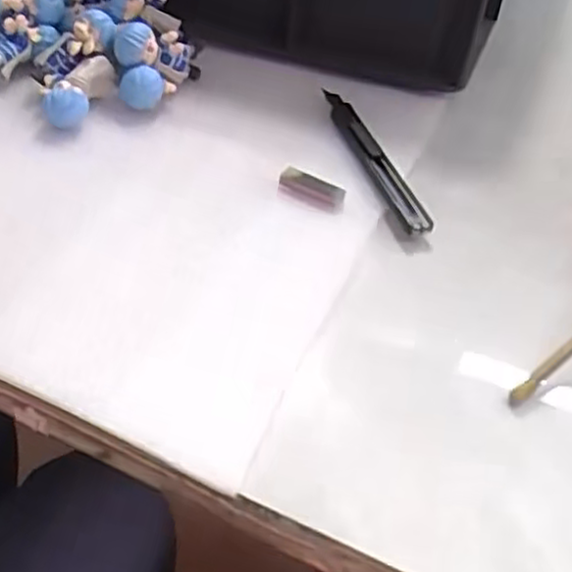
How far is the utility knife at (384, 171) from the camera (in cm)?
42.9
